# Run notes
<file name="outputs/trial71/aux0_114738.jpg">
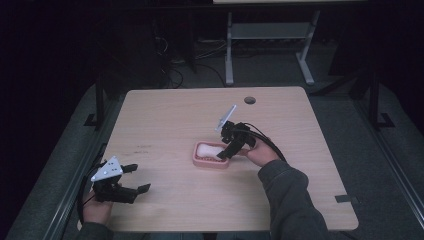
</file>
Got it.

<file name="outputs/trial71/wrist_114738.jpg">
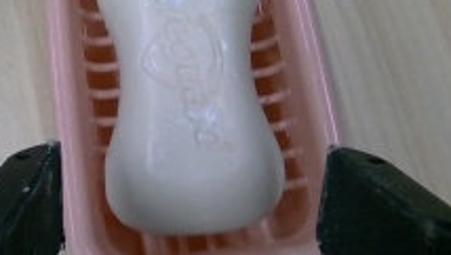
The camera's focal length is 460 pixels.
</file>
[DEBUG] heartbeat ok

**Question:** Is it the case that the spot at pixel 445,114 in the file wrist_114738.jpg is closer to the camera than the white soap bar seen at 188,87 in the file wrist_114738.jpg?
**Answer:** no

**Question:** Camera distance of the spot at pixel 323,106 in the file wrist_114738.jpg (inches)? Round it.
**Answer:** 6 in.

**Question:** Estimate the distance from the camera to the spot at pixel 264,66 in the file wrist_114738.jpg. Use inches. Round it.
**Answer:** Depth: 6 in.

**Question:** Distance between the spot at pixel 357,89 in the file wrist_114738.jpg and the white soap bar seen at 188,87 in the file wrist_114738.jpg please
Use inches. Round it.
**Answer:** They're about 3 in apart.

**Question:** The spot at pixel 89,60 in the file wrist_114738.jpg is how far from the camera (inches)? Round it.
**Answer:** 6 in or so.

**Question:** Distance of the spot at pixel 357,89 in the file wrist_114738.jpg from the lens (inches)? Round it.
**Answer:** Looks like 7 in.

